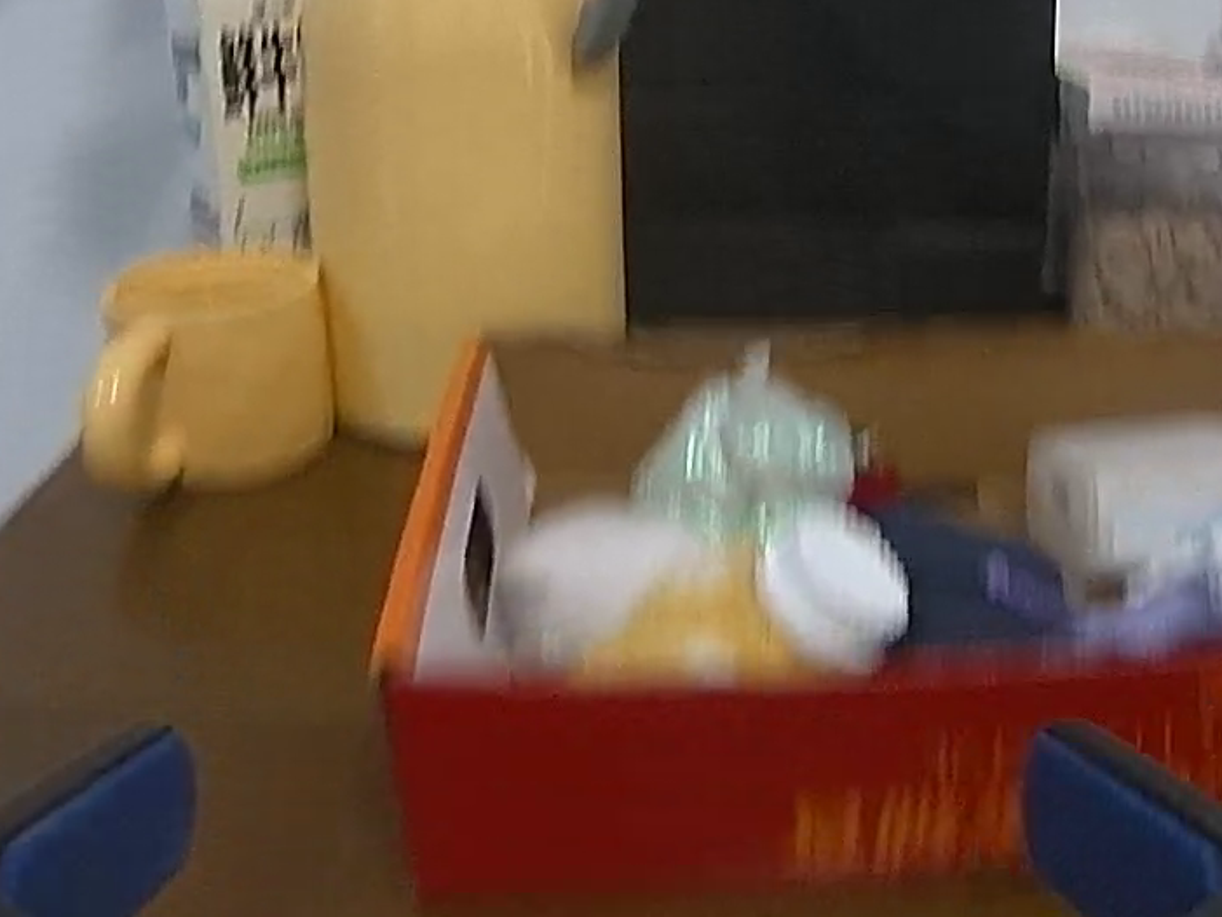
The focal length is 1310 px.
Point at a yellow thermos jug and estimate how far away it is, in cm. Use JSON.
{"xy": [459, 14], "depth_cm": 49.9}
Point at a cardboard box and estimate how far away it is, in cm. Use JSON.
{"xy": [536, 785], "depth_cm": 27.6}
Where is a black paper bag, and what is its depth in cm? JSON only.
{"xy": [837, 61], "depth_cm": 63.7}
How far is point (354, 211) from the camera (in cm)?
53.6
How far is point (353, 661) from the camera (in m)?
0.40
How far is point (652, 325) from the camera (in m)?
0.68
